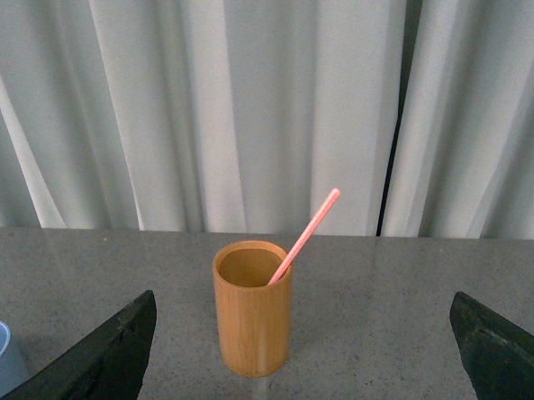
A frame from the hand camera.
Prompt: Left or right of the gripper: the blue cup located at x=2, y=365? Answer in a sentence.
Response: For the blue cup located at x=2, y=365, it's left.

Prompt: In the wrist-mounted camera's frame, is an up or a down shift needed to point at the blue cup located at x=2, y=365? Tell me briefly.
Response: Down in the wrist-cam view.

Prompt: How much approach distance remains between the fingertips and the blue cup located at x=2, y=365? Roughly is fine. Tell me briefly.
Response: 0.12 m forward.

